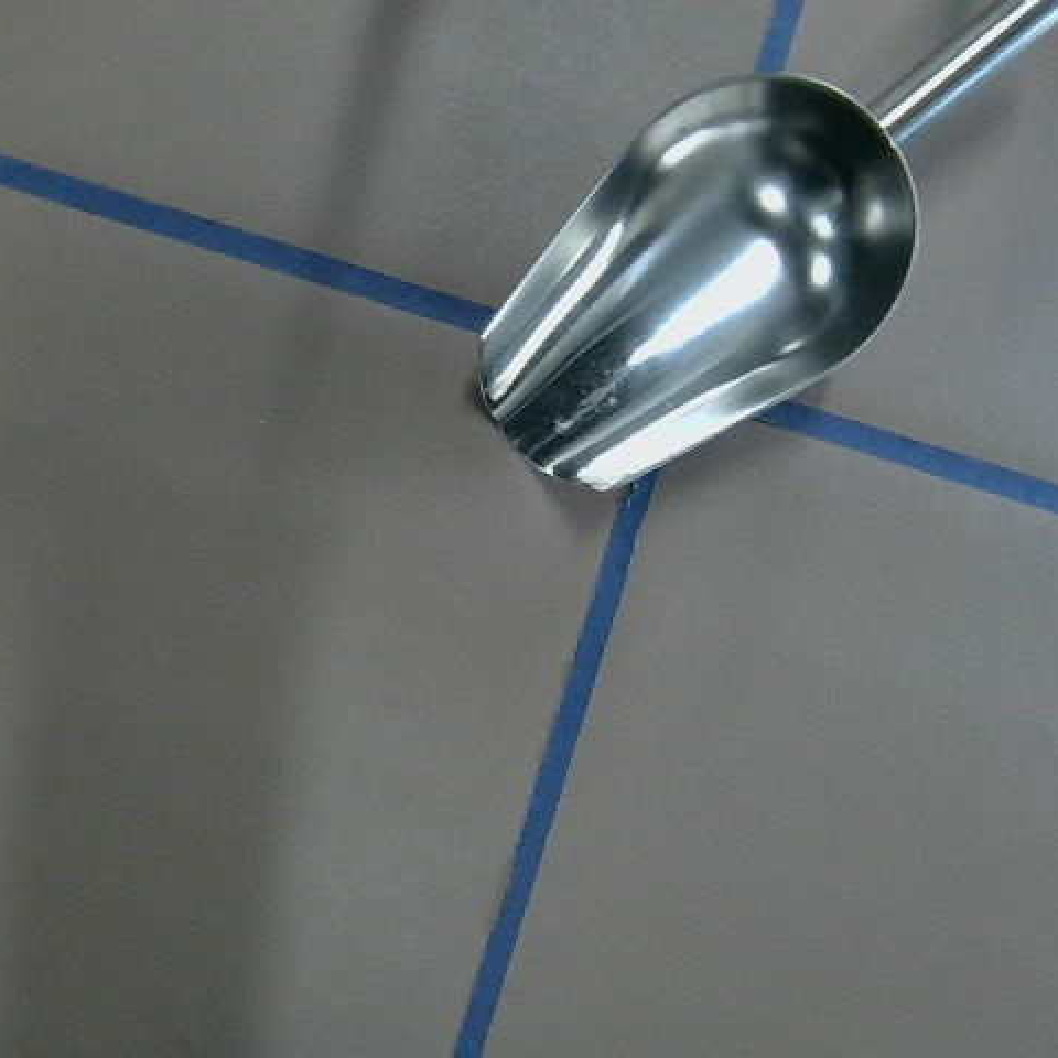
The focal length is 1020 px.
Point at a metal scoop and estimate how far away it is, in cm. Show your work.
Pixel: (739, 254)
Edge pixels: (665, 112), (892, 305)
Size in the image = sqrt((892 - 665)**2 + (305 - 112)**2) = 298 px
True size ~ 9.4 cm
Depth = focal length * true size / size in the image = 1020 * 9.4 / 298 = 32.2 cm
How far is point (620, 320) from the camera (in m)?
0.337
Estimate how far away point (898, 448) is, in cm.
36.4
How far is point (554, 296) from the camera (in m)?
0.339
